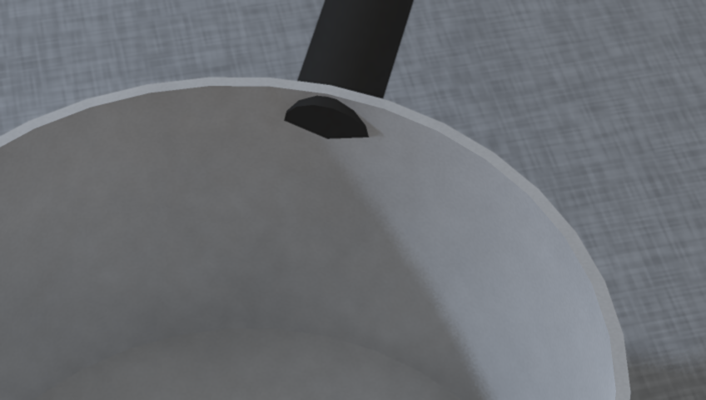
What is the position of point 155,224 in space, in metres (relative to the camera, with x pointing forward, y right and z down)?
(0.455, -0.051, 0.006)

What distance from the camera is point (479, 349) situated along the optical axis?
17.88 inches

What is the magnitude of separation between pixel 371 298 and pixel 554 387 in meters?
0.067

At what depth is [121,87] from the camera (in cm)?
56.0

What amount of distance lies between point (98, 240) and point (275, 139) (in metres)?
0.054

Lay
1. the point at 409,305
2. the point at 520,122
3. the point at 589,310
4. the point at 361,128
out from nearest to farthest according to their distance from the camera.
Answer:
the point at 589,310, the point at 361,128, the point at 409,305, the point at 520,122

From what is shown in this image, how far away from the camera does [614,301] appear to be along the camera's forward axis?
50.3 centimetres

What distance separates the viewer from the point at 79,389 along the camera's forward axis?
477mm

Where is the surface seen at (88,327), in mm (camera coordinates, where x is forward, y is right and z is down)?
(472, -70, 34)

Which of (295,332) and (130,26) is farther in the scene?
(130,26)

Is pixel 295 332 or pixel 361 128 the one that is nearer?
pixel 361 128

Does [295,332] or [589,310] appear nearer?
[589,310]

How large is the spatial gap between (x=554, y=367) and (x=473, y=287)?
0.109 feet

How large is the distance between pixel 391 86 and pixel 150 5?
8.8 centimetres

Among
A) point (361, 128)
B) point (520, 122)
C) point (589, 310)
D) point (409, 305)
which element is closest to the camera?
point (589, 310)

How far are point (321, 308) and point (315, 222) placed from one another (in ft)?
0.112

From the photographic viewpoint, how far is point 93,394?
476 mm

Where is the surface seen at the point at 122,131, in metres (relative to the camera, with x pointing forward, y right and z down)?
(0.429, -0.056, -0.017)

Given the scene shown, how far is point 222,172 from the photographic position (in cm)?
44.6

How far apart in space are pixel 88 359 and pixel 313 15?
15.7 centimetres

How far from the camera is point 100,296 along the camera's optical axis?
0.466m

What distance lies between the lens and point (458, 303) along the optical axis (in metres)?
0.450

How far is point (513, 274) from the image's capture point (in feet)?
1.389
